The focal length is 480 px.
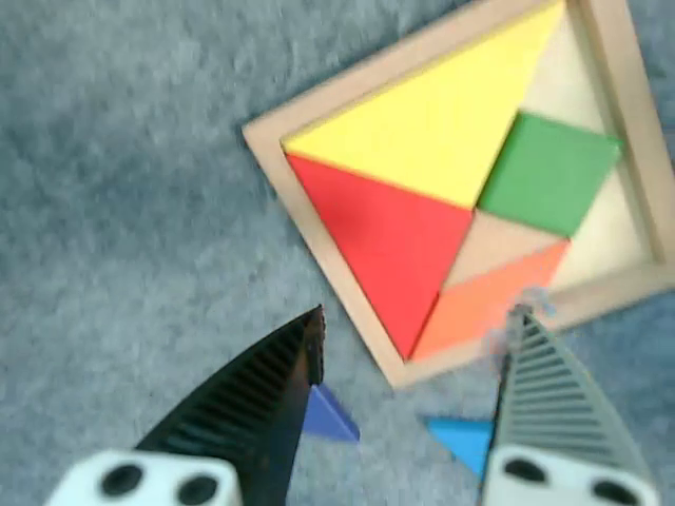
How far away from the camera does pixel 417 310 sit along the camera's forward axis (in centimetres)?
18.1

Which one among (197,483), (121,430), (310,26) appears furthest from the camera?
(121,430)

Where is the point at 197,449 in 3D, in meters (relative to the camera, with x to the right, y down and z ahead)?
(-0.024, 0.034, 0.082)

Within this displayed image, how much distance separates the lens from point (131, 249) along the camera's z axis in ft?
0.618

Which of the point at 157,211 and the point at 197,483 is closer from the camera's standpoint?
the point at 197,483

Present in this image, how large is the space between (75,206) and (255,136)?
7.9 centimetres

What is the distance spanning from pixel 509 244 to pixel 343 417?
103mm

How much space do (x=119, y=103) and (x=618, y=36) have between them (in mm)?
161

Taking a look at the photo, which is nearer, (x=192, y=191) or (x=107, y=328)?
(x=192, y=191)

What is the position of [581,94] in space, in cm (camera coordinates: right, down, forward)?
(7.9, -5.1, 15.4)

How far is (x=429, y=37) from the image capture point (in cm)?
14.3

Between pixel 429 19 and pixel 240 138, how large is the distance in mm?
73

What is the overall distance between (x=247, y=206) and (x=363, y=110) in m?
0.057

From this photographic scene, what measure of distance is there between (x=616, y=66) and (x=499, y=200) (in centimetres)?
5.2

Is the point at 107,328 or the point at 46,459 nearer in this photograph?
the point at 107,328

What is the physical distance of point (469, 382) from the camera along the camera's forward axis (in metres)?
0.204

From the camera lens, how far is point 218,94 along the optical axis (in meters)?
0.162

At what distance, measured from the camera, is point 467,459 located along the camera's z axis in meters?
0.211

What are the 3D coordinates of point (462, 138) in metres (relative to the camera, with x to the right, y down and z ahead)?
(0.041, -0.037, 0.154)

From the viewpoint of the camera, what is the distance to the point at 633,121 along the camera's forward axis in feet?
0.493

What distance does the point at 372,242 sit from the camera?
171 millimetres

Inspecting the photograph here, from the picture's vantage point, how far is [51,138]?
172 millimetres

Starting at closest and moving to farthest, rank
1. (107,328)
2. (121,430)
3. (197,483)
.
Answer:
(197,483) < (107,328) < (121,430)
